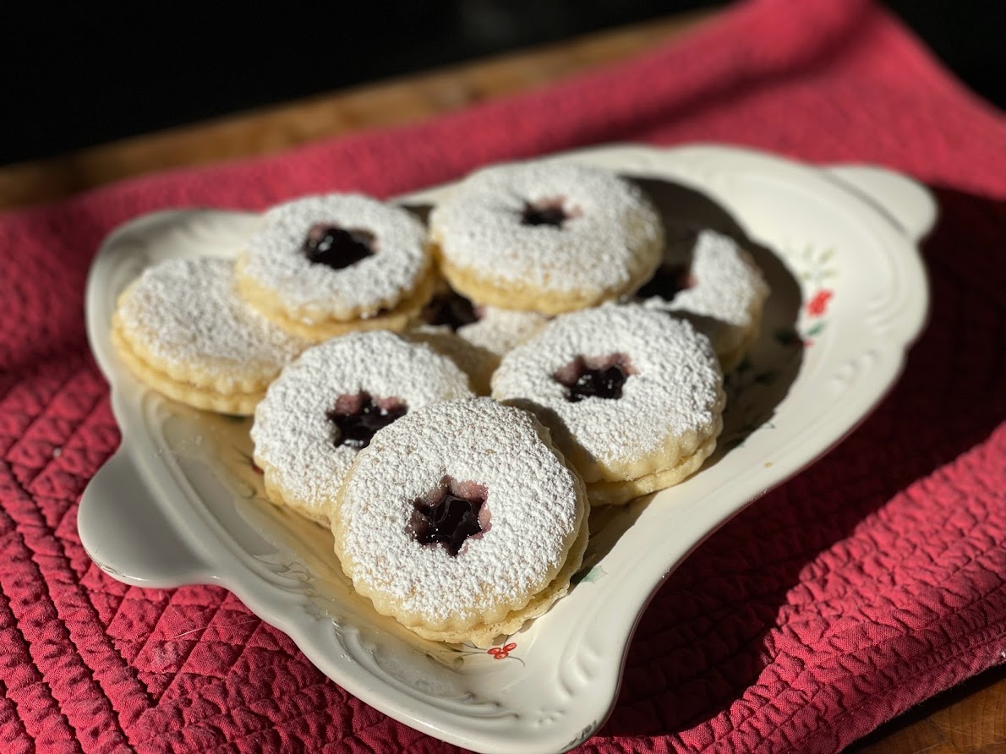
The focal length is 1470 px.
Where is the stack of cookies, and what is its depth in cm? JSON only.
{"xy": [439, 341], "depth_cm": 42.1}
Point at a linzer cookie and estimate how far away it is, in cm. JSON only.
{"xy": [461, 521], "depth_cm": 36.6}
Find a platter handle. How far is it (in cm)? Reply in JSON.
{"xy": [890, 196], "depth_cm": 45.4}
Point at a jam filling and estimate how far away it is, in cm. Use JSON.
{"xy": [363, 417], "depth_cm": 40.0}
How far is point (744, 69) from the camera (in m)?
0.60
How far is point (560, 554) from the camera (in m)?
0.36
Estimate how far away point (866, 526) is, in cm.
41.3
